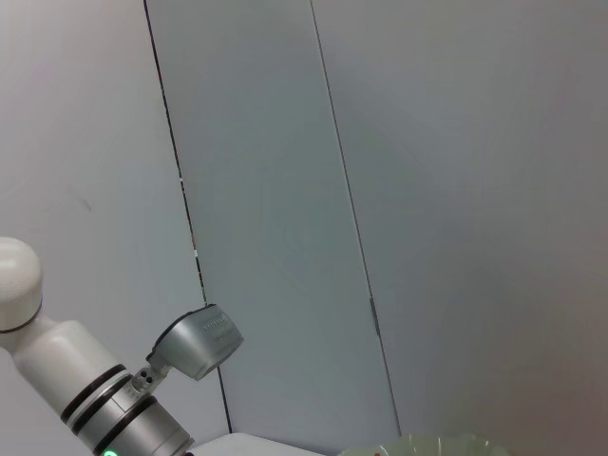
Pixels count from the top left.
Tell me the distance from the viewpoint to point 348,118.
Maybe 67.9cm.

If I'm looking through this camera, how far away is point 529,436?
The depth is 56.2cm.

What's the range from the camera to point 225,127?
Its depth is about 87.0cm.

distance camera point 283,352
84.5cm or so.

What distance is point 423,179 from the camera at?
Depth: 61.1cm.

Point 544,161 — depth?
Maybe 51.0cm.

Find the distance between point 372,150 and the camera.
Point 372,150 sits about 65.7cm away.

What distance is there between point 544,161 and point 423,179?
Straight line: 13.3cm.

